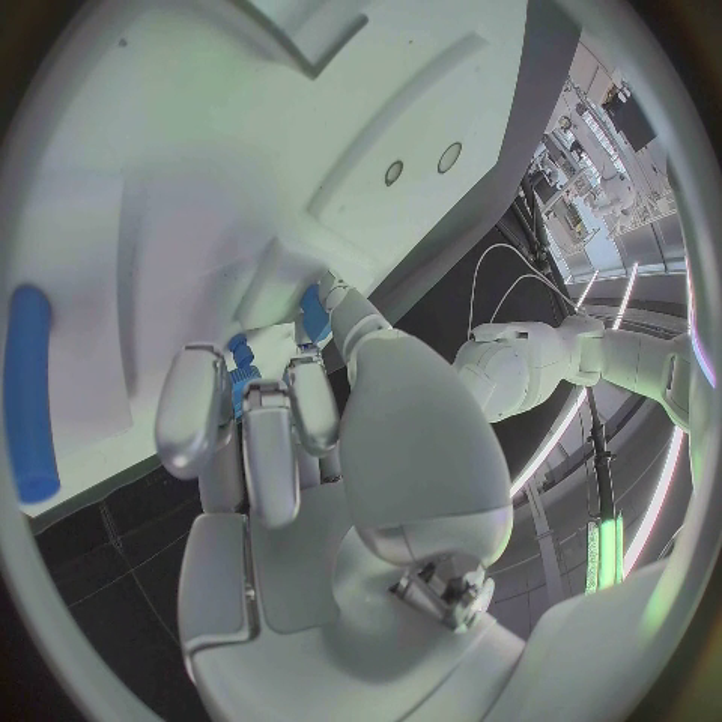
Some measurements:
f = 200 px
Depth to the spot at pixel <319, 188>, please.
Options: 3.2 in | 14.4 in | 1.5 in | 6.8 in
Answer: 3.2 in
Depth to the spot at pixel <211, 312>, please.
Options: 1.1 in | 6.3 in | 2.0 in | 3.5 in
Answer: 3.5 in
Depth to the spot at pixel <396, 223>, please.
Options: 5.5 in | 3.3 in
Answer: 5.5 in
Depth to the spot at pixel <232, 355>, please.
Options: 0.6 in | 2.6 in | 5.4 in | 1.2 in
Answer: 5.4 in
Depth to the spot at pixel <330, 145>, please.
Options: 2.6 in | 4.5 in | 1.5 in
Answer: 2.6 in
